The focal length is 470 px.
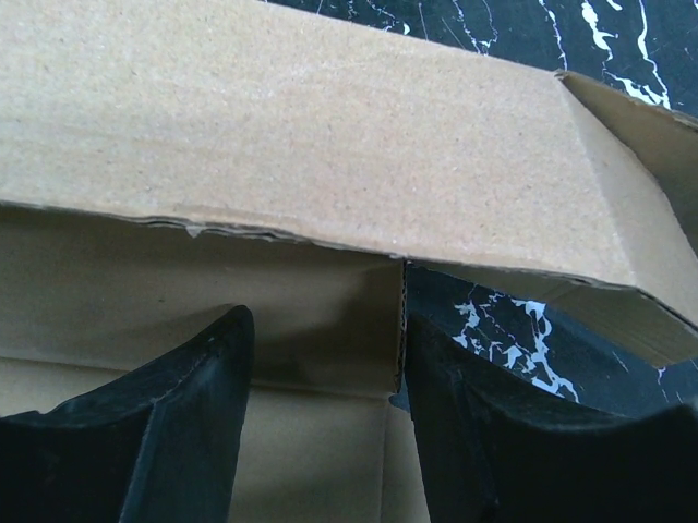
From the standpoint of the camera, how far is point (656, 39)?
0.810 feet

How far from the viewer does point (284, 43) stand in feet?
0.242

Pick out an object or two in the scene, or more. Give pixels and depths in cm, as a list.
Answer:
- long panel (261, 131): 6.5 cm

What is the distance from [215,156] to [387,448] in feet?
0.400

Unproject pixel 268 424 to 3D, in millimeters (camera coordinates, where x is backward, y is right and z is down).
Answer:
(-148, -25, 52)

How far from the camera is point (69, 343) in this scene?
0.134m

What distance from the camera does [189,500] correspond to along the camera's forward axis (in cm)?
8.3

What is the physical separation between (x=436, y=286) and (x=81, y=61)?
0.435 ft

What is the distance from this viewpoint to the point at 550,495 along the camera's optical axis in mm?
55

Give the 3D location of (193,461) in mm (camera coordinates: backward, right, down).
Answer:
(-85, -29, 37)

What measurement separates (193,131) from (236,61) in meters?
0.015

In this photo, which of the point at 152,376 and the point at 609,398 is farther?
the point at 609,398

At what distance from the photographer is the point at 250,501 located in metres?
0.141

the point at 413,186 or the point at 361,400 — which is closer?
the point at 413,186

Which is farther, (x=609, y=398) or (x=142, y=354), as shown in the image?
(x=609, y=398)

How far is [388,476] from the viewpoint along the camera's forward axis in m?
0.151

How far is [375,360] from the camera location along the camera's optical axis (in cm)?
15.1
